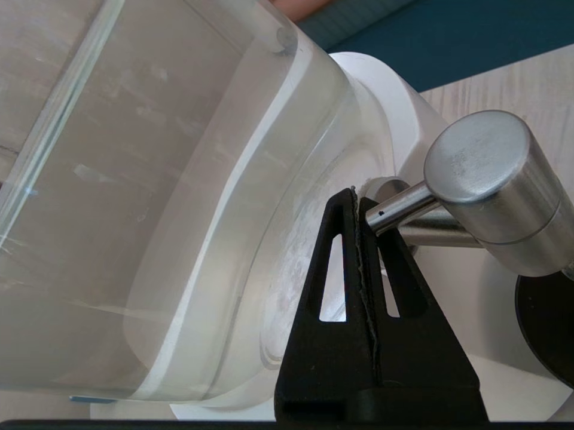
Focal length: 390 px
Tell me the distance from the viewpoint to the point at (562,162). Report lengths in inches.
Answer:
12.6 inches
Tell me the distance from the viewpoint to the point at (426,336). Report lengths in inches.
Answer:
3.0 inches
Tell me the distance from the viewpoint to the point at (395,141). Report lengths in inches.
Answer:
6.2 inches
